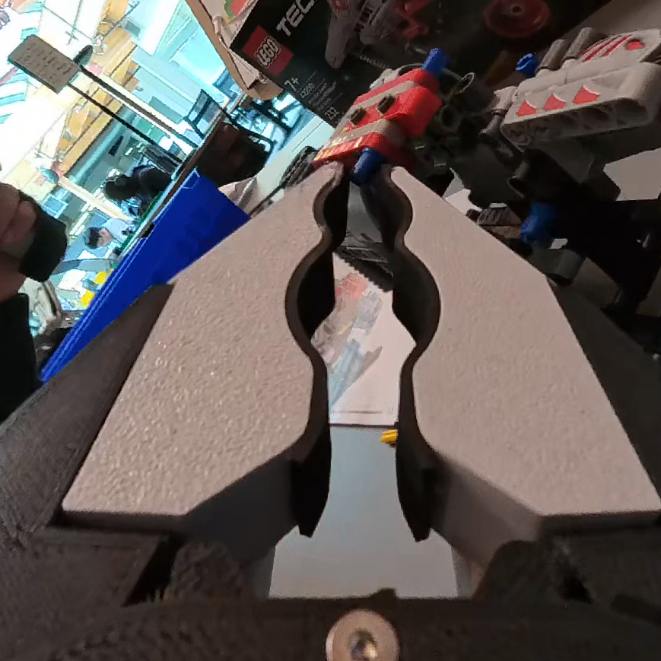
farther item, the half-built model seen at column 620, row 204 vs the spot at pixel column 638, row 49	half-built model seen at column 620, row 204
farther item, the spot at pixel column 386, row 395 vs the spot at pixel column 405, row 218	spot at pixel column 386, row 395
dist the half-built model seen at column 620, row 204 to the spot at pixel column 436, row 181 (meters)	0.045
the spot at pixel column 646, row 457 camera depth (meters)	0.071
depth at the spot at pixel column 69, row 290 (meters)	4.783
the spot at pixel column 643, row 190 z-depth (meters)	0.189
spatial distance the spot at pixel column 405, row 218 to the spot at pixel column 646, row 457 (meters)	0.056
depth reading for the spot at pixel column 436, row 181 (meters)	0.147
